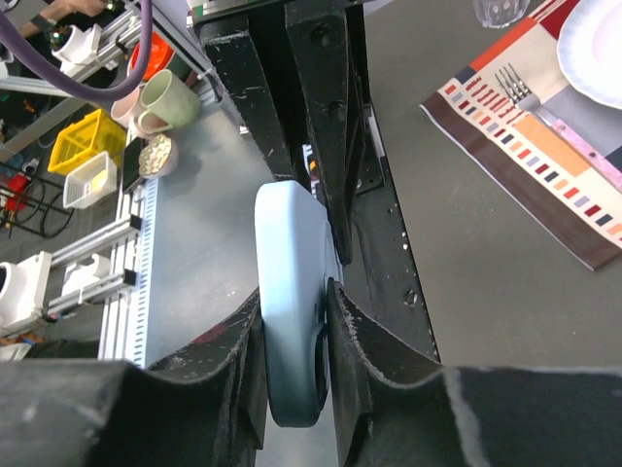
- I'm trying to figure out if the surface at (13, 220) or the surface at (505, 328) is closer to the camera. Which?
- The surface at (505, 328)
- Compute the depth of the surface at (208, 122) in camera coordinates. Spell it out.
- Seventy-nine centimetres
- Quick sanity check: the surface at (66, 211) more than 100 centimetres out from the camera?
- Yes
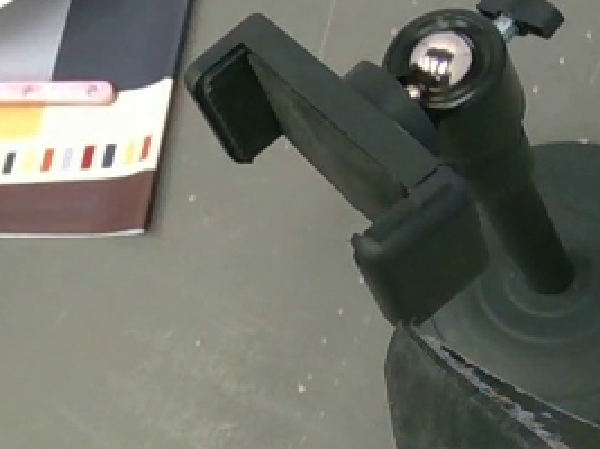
- I'm trying to figure out if the surface at (380, 299) or the surface at (21, 225) is closer to the camera. Which?
- The surface at (380, 299)
- Compute the depth of the surface at (203, 133) in camera coordinates. Spell it out.
- Forty-four centimetres
- Quick sanity check: the surface at (86, 396) more than 100 centimetres out from the camera?
- No
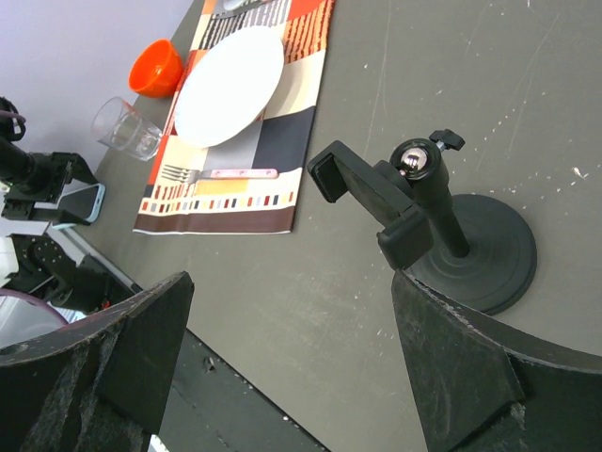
- I'm trying to figure out if the surface at (217, 285) or the surface at (143, 125) is closer to the camera. Which?
- The surface at (217, 285)
- Compute the depth of the surface at (532, 282) in camera coordinates. Spell it out.
- Thirty centimetres
- Quick sanity check: the surface at (556, 126) more than 21 centimetres out from the camera?
- Yes
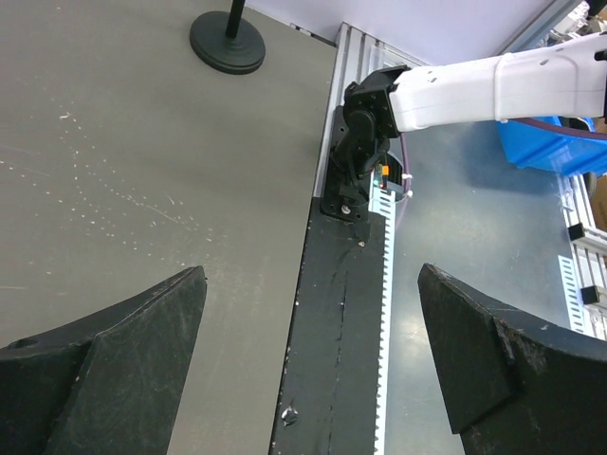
- I'm trying to figure out if the surface at (511, 330) or the surface at (524, 121) is closer to the camera. Which?
- The surface at (511, 330)
- Compute the depth of the surface at (66, 192) in camera coordinates. Spell it out.
- Thirty-nine centimetres
- Quick sanity check: the surface at (22, 129) more than 20 centimetres out from the camera?
- Yes
